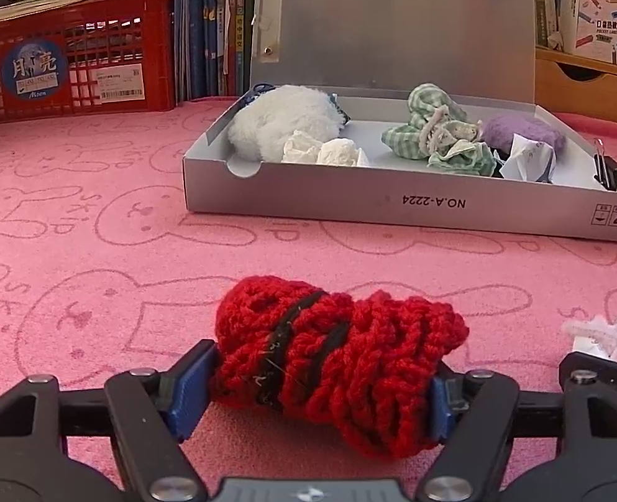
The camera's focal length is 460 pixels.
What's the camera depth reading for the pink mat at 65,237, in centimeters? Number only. 25.4
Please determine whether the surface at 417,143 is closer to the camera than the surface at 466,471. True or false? false
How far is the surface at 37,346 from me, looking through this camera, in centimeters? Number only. 17.7
